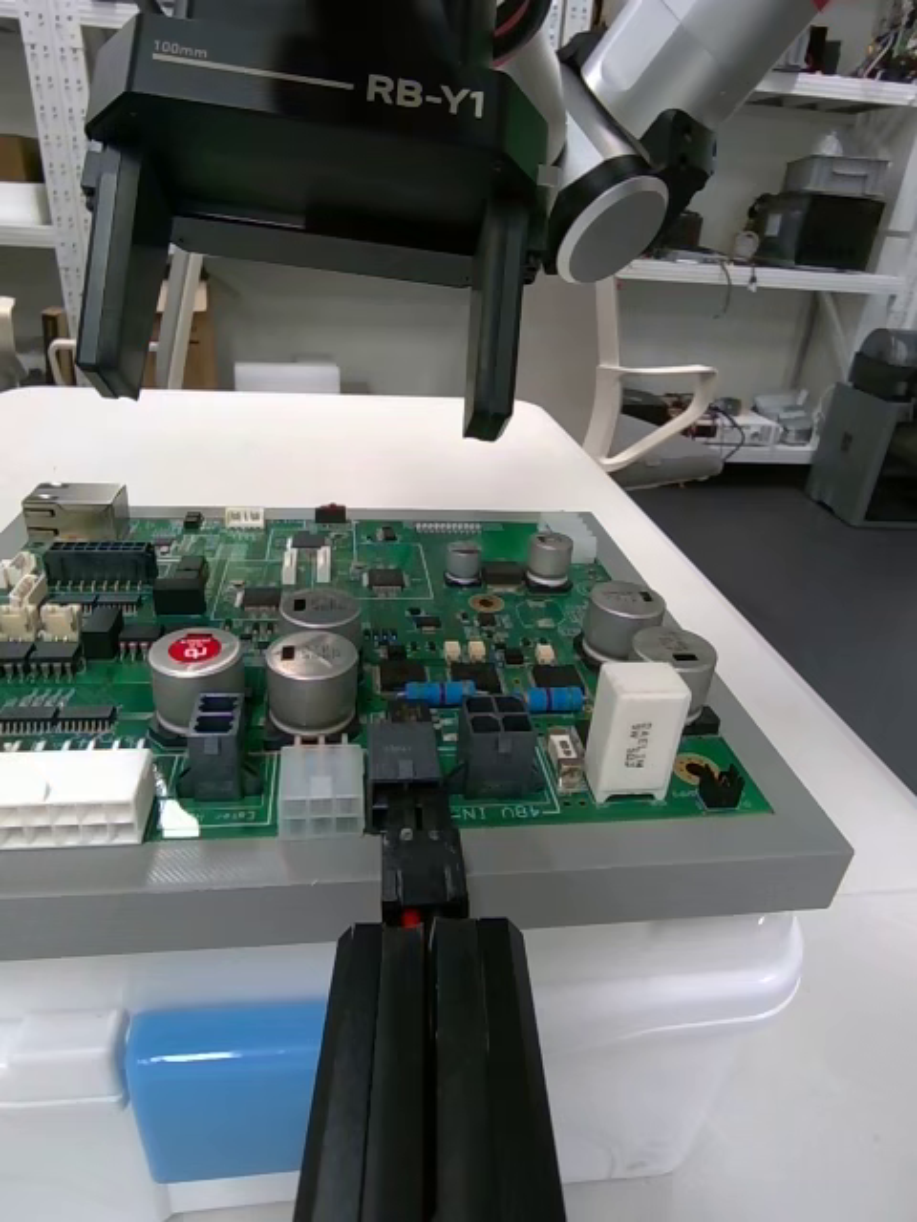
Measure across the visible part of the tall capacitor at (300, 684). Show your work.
Actual size: about 1.7 cm
Opposite edges: (266, 684), (356, 684)
Size in the image = 356 - 266 = 90 px
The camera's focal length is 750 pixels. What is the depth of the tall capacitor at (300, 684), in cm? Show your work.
Distance from the camera = focal length * actual size / size in the image = 750 * 1.7 / 90 = 14.2 cm
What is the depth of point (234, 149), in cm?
18.4
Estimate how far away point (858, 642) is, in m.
2.17
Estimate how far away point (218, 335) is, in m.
2.82
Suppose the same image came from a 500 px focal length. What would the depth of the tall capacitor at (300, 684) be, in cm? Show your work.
Distance from the camera = focal length * actual size / size in the image = 500 * 1.7 / 90 = 9.4 cm
